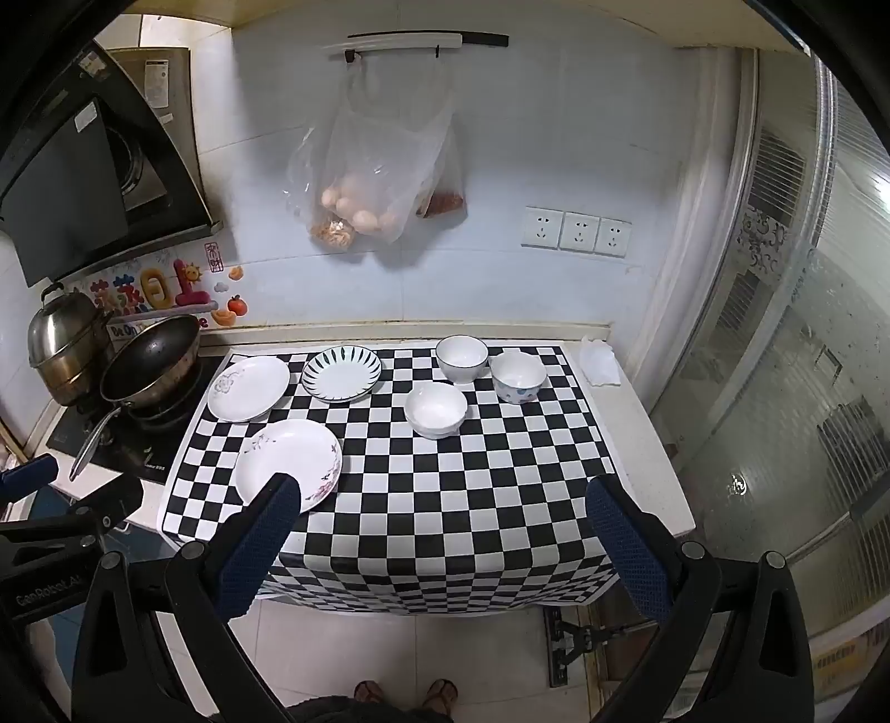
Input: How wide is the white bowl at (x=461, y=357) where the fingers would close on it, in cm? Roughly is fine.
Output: 11
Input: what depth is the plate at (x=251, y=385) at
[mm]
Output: 715
